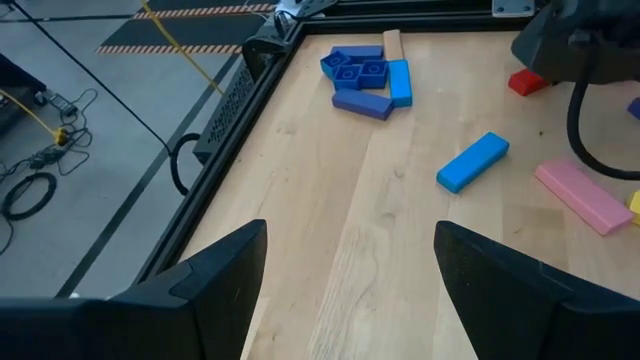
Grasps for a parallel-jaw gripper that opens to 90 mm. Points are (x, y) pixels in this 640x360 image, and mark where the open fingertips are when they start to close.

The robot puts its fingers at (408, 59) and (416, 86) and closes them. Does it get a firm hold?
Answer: No

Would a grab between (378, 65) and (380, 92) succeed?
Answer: Yes

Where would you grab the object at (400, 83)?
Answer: [[329, 88], [377, 92]]

